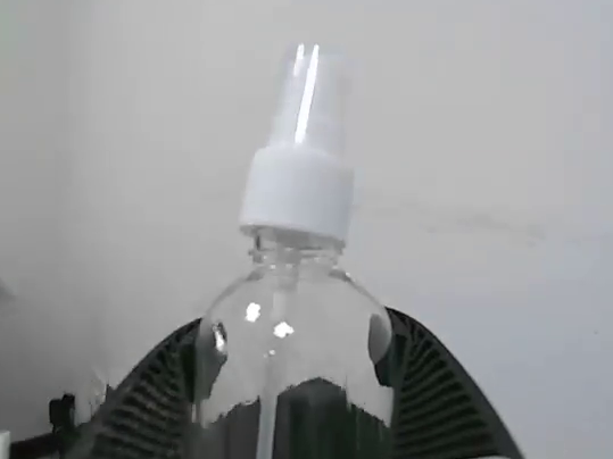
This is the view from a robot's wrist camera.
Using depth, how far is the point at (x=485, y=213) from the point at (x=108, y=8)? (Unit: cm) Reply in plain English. ~70.1 centimeters
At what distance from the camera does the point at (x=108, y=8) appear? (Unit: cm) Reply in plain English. Close to 84.5 centimeters.
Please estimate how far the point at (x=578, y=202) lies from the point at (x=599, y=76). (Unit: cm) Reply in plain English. 9.7 centimeters or so.
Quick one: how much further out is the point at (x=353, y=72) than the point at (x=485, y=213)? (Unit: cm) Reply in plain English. The point at (x=353, y=72) sits 7.8 centimeters further back.
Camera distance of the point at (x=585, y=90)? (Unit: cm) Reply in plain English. Approximately 39.3 centimeters.
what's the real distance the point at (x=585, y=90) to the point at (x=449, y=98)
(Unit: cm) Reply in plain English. About 11.2 centimeters, straight-line.
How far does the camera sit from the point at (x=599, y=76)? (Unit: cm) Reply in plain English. It's about 38.7 centimeters away.
